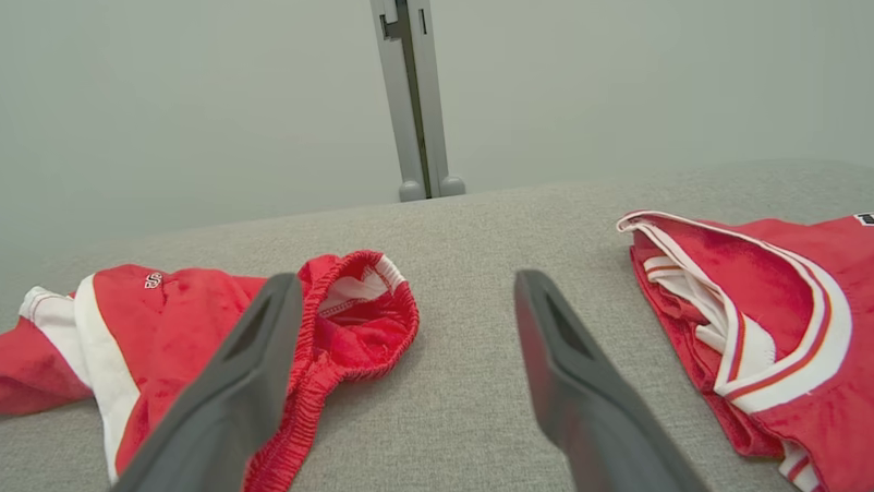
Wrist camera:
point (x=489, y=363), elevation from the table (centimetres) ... 0.0
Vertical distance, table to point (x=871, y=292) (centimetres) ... 2.1
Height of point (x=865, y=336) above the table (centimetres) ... 2.0
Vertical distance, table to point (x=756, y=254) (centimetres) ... 2.0
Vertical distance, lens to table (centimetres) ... 23.6
